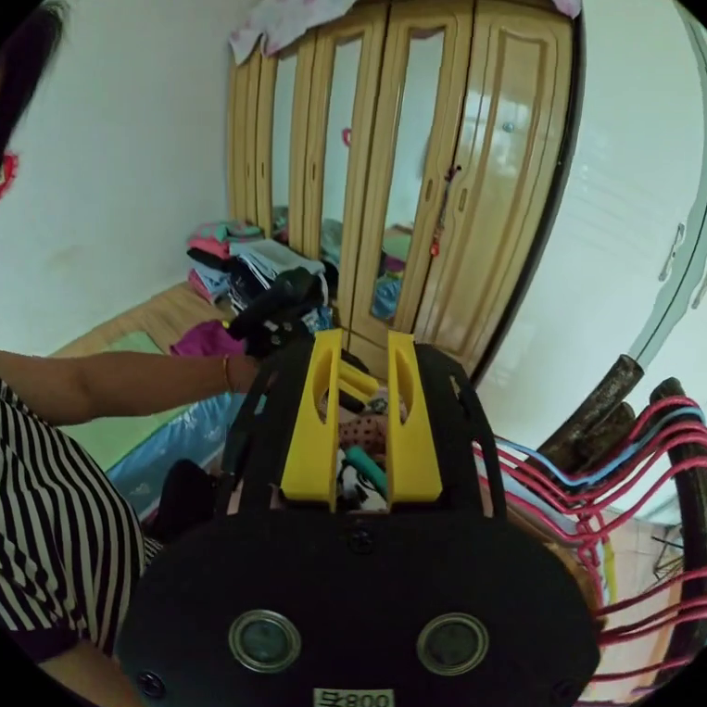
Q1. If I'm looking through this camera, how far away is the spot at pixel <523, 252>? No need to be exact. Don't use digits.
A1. one hundred six centimetres

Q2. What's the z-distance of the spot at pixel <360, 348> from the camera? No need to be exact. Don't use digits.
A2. two hundred centimetres

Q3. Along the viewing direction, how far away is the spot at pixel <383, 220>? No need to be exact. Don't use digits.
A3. one hundred forty centimetres

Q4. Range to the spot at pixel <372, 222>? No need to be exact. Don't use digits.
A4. one hundred forty-three centimetres

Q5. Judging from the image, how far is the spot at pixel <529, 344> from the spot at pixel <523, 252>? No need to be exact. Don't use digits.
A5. forty-seven centimetres

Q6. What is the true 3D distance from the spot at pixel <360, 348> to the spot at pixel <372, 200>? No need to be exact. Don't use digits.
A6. one hundred seven centimetres

